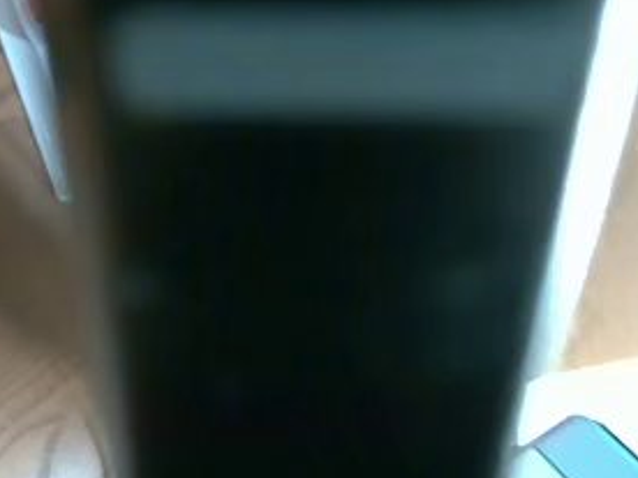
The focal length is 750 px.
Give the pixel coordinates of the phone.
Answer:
(336, 299)

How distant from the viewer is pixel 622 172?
34.27 inches

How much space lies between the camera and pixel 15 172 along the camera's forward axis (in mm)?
467

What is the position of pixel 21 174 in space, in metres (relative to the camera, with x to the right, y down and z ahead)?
(-0.190, -0.041, 0.473)

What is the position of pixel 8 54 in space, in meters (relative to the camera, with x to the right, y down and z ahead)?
(-0.206, -0.122, 0.491)

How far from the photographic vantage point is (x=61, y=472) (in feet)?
1.433

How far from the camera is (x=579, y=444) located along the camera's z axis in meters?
0.146

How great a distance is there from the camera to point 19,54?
1.633 feet

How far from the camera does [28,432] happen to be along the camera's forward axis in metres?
0.416

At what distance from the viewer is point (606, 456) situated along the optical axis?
5.62 inches

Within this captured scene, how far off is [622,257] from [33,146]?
2.244 feet

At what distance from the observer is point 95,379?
50.1 centimetres
